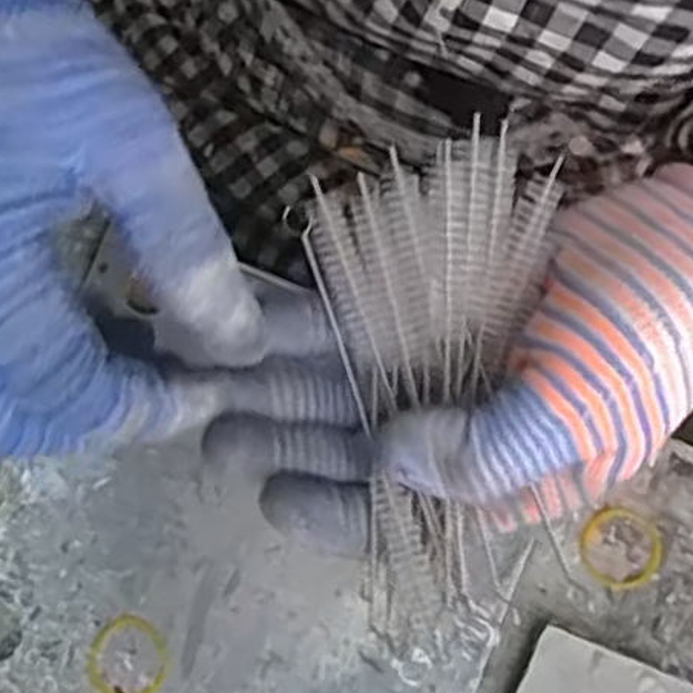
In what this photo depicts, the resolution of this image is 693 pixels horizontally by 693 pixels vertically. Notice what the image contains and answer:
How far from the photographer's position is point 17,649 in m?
0.37

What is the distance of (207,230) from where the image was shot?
0.25m

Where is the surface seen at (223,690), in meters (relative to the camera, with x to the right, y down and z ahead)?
(-0.045, 0.125, 0.367)

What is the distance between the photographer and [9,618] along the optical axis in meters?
0.37

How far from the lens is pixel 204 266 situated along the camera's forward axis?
252 mm

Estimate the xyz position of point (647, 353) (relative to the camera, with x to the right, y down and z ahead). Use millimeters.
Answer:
(77, 2, 263)

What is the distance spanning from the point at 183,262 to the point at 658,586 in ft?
0.75

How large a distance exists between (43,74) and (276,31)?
0.21m

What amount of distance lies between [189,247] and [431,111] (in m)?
0.18

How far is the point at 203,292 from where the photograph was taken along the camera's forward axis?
252mm

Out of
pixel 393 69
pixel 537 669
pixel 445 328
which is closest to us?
pixel 445 328

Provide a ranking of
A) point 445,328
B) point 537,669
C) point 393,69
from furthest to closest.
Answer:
point 393,69 > point 537,669 > point 445,328

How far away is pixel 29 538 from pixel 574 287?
221 mm

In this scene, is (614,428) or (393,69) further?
(393,69)

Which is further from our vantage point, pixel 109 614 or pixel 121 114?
pixel 109 614

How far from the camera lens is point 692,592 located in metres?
0.38

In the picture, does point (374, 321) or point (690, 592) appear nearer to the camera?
point (374, 321)

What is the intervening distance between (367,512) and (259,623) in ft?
0.33

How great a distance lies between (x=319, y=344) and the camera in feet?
1.01

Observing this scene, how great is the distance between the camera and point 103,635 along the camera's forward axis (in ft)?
1.21

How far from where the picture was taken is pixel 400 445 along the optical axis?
276 mm

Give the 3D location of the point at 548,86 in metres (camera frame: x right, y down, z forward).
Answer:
(0.061, -0.079, 0.315)
